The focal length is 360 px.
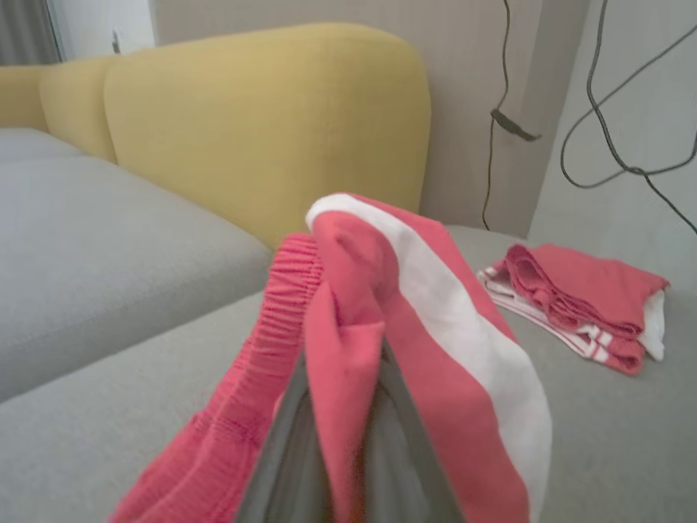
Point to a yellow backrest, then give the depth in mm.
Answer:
(265, 123), 608 mm

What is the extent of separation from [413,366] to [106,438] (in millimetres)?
232

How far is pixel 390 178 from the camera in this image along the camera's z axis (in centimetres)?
66.3

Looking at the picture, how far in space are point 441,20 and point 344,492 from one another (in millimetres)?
796

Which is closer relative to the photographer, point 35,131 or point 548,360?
point 548,360

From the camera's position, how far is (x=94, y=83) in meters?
1.241

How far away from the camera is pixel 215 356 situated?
0.299 metres

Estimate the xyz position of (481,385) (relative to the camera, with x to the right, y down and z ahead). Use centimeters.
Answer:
(3.9, 3.7, 10.4)

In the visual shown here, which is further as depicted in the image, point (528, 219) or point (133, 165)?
point (133, 165)

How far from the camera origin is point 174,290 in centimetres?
49.0

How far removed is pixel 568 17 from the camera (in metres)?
0.619

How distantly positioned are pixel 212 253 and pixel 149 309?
0.444ft

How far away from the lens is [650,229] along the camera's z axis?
2.274 ft

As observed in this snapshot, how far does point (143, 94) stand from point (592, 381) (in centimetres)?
113.9

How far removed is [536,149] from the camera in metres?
0.714

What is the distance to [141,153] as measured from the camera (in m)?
1.067

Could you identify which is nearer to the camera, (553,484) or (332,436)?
(332,436)

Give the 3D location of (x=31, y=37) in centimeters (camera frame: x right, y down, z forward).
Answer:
(-228.7, -162.5, 246.6)
